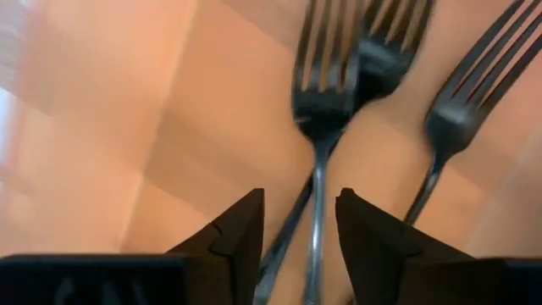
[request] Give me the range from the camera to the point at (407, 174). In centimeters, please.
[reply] About 13.6 cm
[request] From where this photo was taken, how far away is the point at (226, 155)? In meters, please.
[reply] About 0.137 m
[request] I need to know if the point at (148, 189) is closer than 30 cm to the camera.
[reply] Yes
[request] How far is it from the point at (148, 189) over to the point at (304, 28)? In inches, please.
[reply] About 4.3 in
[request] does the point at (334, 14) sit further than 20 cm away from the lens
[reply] No
